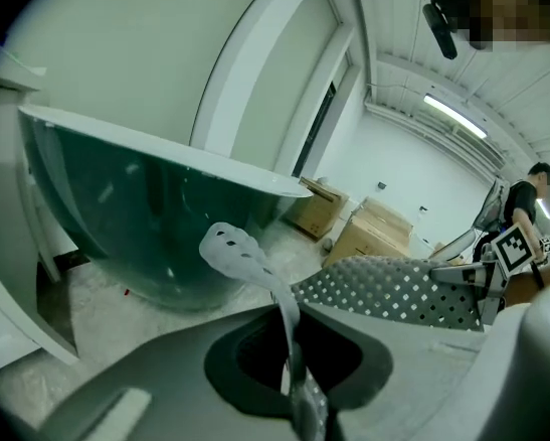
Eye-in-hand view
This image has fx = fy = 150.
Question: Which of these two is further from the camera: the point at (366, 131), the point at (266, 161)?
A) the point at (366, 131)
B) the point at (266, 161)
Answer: A) the point at (366, 131)

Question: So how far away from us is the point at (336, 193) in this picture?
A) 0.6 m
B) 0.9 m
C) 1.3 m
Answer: C) 1.3 m

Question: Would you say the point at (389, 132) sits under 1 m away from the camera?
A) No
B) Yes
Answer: A) No

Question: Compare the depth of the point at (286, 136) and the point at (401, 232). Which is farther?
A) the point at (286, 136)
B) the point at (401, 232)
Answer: A) the point at (286, 136)

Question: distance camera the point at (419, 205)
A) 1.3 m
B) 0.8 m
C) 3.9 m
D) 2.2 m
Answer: D) 2.2 m

